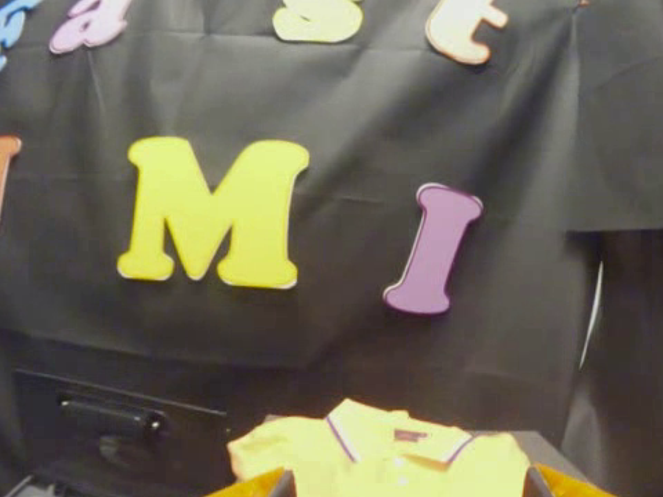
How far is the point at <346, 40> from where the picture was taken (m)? 0.822 meters
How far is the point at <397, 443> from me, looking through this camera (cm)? 40.7 centimeters
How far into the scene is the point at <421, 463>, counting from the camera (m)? 0.357 meters
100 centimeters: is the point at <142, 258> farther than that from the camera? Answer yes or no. no
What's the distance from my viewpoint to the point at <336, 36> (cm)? 82.0 centimeters
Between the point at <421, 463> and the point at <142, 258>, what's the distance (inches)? 27.1 inches
